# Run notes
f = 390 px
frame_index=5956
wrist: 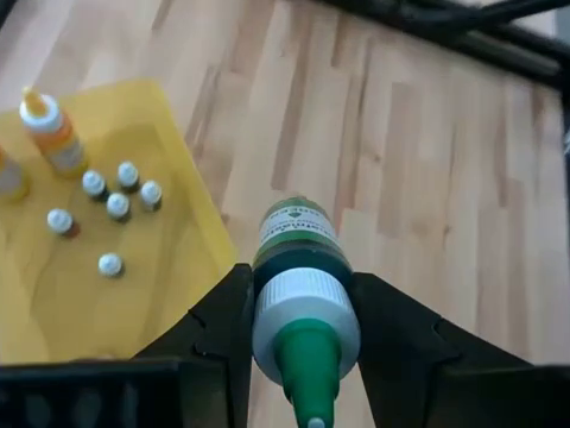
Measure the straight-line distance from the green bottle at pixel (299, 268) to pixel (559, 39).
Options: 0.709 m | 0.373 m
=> 0.709 m
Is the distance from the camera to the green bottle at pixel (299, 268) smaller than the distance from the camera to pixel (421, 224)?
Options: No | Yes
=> Yes
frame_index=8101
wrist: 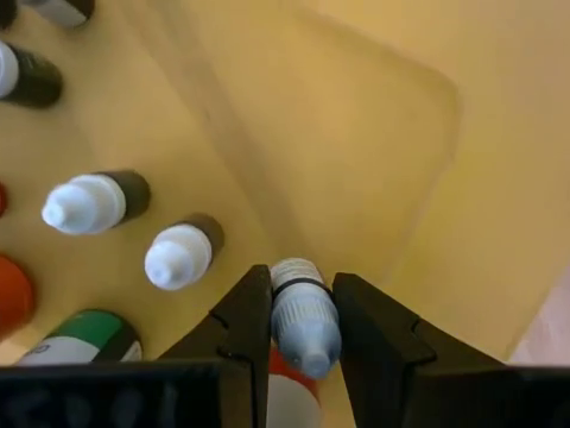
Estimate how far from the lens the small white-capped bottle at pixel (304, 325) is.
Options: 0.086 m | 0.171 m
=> 0.086 m
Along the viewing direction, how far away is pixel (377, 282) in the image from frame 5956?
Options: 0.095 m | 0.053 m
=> 0.095 m
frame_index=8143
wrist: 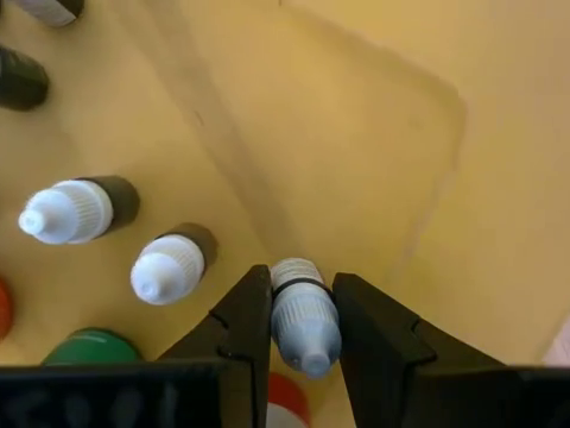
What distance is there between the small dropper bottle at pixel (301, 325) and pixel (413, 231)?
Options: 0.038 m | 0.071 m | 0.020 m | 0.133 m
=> 0.071 m
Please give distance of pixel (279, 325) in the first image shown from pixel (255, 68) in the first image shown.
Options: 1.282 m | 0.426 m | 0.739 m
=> 0.426 m
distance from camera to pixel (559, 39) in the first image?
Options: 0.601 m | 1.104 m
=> 0.601 m
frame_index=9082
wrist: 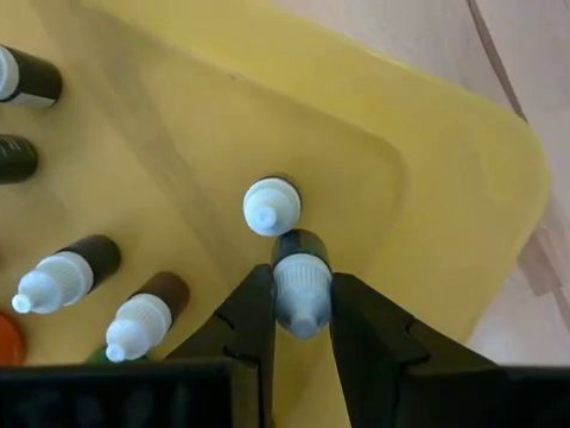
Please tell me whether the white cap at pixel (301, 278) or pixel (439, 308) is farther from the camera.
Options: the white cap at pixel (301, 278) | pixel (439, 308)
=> pixel (439, 308)
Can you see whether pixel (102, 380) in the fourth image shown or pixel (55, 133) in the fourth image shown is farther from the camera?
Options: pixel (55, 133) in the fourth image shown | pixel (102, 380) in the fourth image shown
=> pixel (55, 133) in the fourth image shown
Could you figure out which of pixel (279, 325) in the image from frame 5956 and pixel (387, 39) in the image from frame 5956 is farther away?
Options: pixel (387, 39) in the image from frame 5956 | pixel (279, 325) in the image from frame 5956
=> pixel (387, 39) in the image from frame 5956
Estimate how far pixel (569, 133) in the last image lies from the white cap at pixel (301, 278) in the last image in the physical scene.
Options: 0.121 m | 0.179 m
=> 0.121 m
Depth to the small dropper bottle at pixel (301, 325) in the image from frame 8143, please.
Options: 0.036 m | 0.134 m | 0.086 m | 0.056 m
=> 0.086 m
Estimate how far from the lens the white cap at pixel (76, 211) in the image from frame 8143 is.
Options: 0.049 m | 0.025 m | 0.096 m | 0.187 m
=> 0.096 m
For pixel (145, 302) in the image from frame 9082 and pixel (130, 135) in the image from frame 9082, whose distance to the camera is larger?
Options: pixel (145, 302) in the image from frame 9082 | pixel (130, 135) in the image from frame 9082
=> pixel (130, 135) in the image from frame 9082
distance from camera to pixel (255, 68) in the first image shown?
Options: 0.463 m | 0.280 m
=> 0.463 m
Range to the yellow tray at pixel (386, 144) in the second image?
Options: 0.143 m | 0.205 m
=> 0.143 m
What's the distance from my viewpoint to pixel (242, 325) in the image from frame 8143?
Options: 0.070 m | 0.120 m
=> 0.070 m
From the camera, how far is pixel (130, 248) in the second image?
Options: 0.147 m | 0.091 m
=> 0.147 m
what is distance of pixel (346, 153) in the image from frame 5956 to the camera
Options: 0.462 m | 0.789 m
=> 0.462 m
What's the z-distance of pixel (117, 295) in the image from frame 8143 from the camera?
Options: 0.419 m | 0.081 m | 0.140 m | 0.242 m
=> 0.140 m
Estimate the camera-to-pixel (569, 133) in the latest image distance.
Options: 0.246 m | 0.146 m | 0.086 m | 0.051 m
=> 0.146 m
